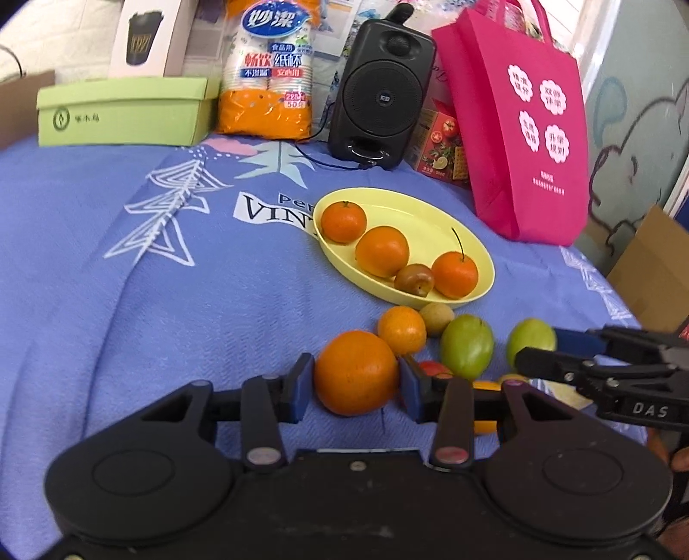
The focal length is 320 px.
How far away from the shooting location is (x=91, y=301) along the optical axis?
0.16m

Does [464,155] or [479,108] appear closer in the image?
[479,108]

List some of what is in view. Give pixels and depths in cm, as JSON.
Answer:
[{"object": "small tan-brown round fruit", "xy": [436, 318], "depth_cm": 23.5}, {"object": "green oval fruit", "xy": [467, 346], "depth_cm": 20.4}, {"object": "blue printed tablecloth", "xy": [172, 275], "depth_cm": 20.0}, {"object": "oval yellow plastic plate", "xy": [435, 228], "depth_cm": 38.8}]

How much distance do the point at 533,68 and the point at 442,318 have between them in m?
0.57

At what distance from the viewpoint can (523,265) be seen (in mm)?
398

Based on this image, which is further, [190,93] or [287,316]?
[190,93]

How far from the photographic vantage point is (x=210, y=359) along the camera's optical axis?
0.542ft

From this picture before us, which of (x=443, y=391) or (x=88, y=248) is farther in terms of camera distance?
(x=88, y=248)

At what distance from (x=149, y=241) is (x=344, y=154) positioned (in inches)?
13.69

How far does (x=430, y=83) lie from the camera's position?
1.755 feet

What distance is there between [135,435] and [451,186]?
573 millimetres

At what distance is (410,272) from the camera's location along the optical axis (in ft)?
0.85

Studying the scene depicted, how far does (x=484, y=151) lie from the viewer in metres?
0.45

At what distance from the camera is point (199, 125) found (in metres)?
0.37

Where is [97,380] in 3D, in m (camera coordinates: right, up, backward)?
(-0.137, -0.049, -0.126)

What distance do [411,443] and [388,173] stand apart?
415 mm

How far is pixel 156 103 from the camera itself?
322 mm

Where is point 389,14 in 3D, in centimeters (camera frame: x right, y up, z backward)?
(5.8, 46.0, -40.1)
